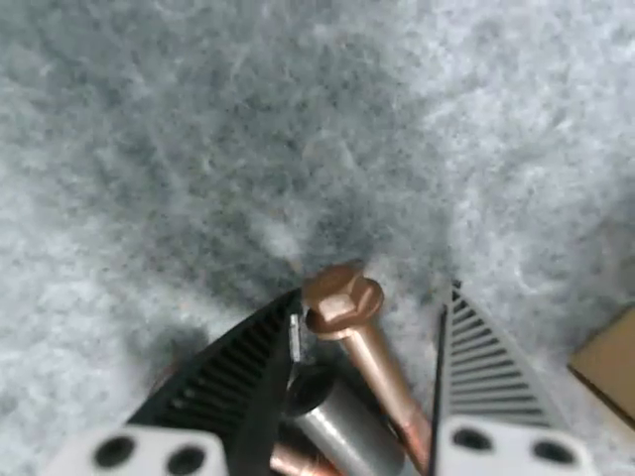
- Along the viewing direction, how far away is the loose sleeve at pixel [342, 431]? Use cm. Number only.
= 11.2
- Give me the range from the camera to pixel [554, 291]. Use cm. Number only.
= 12.6
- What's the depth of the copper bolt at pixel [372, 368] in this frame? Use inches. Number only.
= 4.4
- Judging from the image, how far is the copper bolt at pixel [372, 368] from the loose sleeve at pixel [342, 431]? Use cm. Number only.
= 1.7
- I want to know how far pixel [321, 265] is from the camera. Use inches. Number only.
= 4.5
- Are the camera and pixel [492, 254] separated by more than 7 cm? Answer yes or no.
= Yes.
